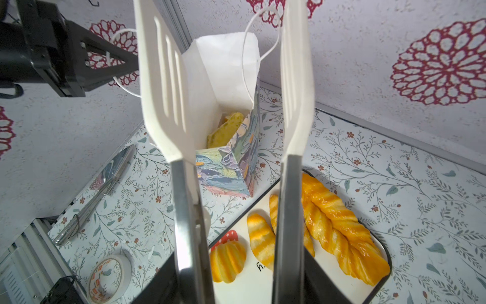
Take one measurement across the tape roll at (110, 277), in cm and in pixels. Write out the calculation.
Real size ≈ 9.9 cm
Opposite edges: (90, 276), (129, 283)
Size in pixels = √((129 - 90)² + (283 - 276)²) = 40 px
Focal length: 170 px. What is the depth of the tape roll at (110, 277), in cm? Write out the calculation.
Depth = focal length · real size / size in pixels = 170 · 9.9 / 40 = 42.1 cm
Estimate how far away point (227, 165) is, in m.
0.264
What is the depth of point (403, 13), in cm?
31.0
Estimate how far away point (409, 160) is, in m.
0.419
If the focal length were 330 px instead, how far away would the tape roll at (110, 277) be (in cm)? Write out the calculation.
Depth = focal length · real size / size in pixels = 330 · 9.9 / 40 = 81.7 cm
